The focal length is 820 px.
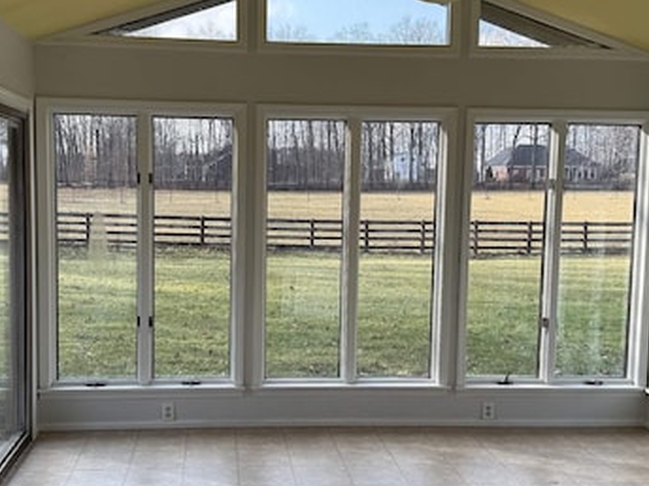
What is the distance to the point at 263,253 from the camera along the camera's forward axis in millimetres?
5529

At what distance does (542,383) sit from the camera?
588 centimetres

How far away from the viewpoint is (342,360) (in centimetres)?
572

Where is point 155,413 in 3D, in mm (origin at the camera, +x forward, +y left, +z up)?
(5480, 1147, -1159)

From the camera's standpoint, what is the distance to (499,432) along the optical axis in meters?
5.70

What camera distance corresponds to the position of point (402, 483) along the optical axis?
4.61 metres

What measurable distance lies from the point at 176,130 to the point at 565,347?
3119 mm

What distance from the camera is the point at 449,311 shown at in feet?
18.8

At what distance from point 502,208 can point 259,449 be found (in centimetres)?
234

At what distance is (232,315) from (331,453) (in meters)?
1.15

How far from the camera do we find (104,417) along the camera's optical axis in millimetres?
5436

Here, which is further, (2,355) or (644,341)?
(644,341)

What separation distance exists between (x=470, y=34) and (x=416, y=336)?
6.81ft

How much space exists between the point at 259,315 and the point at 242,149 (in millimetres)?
1121

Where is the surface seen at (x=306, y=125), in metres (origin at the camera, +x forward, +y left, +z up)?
(5.55, 0.12, 0.79)

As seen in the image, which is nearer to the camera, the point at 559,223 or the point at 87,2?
the point at 87,2

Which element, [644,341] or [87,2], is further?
[644,341]

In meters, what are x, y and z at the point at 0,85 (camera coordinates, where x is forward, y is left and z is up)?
(4.32, 1.73, 0.84)

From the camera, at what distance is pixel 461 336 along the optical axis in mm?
5756

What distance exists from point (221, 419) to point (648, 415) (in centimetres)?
300

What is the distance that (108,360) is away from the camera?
18.0ft
